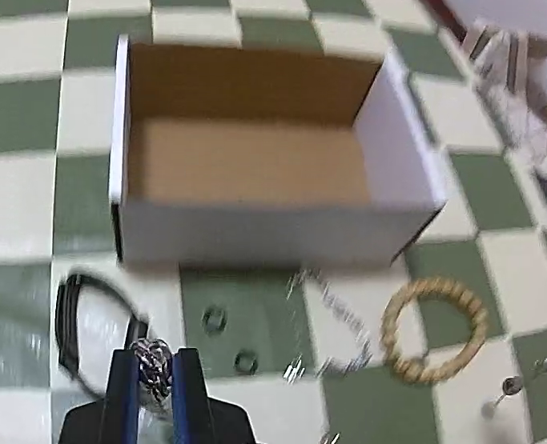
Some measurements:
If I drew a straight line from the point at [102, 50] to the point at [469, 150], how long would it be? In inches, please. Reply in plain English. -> Going straight from the point at [102, 50] to the point at [469, 150] covers 12.4 inches.
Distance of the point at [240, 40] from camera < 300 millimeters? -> nope
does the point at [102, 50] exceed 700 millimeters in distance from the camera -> nope
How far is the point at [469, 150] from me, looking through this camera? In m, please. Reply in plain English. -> Along the camera's viewing axis, the point at [469, 150] is 0.397 meters out.
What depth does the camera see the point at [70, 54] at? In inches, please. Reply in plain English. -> Relative to the camera, the point at [70, 54] sits at a depth of 13.8 inches.
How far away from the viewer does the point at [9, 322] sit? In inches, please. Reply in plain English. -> The depth of the point at [9, 322] is 9.5 inches.
